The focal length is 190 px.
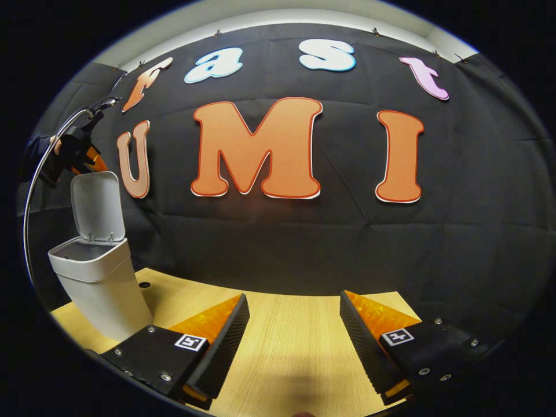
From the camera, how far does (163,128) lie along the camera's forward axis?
18.03 inches

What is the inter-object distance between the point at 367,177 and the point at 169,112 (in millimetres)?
639

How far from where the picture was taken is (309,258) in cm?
51.0

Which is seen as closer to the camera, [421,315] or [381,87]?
[381,87]

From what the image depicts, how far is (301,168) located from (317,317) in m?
0.470

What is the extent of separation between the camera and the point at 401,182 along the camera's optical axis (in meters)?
0.415

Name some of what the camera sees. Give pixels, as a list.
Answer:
- bare wooden counter (292, 359)

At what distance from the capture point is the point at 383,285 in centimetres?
51.5

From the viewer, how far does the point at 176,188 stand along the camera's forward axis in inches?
19.59

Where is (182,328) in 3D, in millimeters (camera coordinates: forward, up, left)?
(81, -85, 62)

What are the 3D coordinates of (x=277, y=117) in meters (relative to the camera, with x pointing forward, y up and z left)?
(0.413, 0.257, 0.003)

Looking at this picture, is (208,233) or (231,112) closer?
(231,112)

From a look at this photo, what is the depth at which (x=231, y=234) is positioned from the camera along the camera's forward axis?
0.515 metres

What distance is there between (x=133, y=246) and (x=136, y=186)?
31.2 centimetres

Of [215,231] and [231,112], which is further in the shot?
[215,231]

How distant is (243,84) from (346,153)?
0.366m

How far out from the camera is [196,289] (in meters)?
0.560

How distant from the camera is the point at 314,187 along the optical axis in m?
0.448
